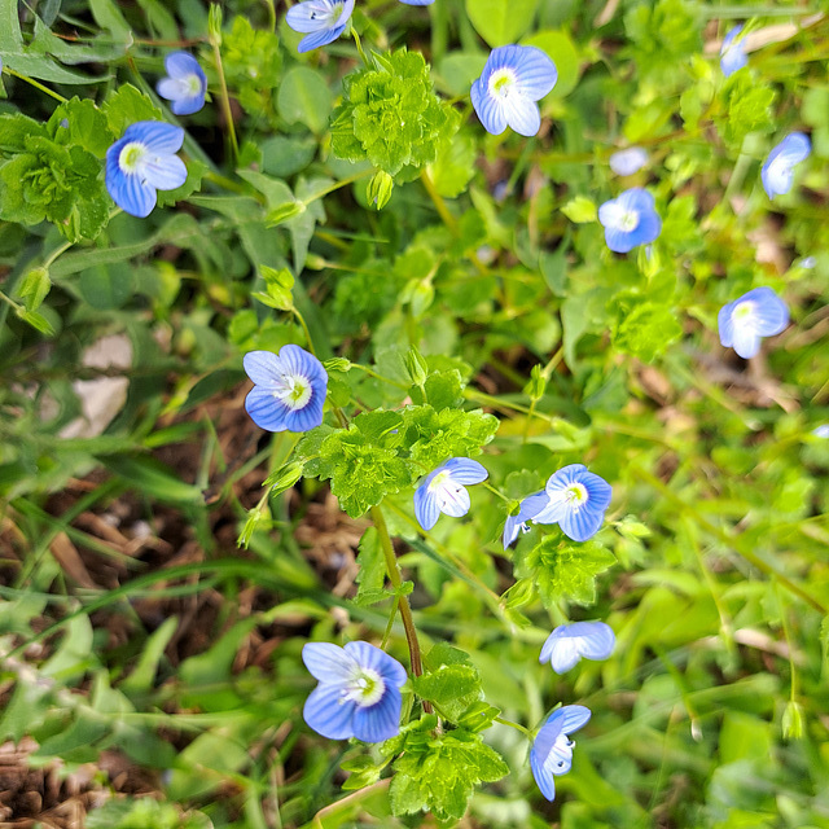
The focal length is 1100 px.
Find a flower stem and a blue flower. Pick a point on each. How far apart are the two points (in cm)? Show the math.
Flower stem: pixel (397, 584), depth: about 11.7 cm
Blue flower: pixel (354, 692), depth: about 11.5 cm
Offset across the image: about 1.2 cm
Depth offset = 11.7 - 11.5 = 0.2 cm
Total distance = sqrt(offset across the image^2 + depth offset^2) = sqrt(1.2^2 + 0.2^2) = 1.2 cm
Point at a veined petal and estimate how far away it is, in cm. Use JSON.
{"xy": [377, 662], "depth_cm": 11.0}
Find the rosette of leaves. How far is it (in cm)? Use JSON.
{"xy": [393, 115], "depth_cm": 11.0}
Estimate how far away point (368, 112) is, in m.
0.111
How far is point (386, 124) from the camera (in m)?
0.110
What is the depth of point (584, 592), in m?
0.118
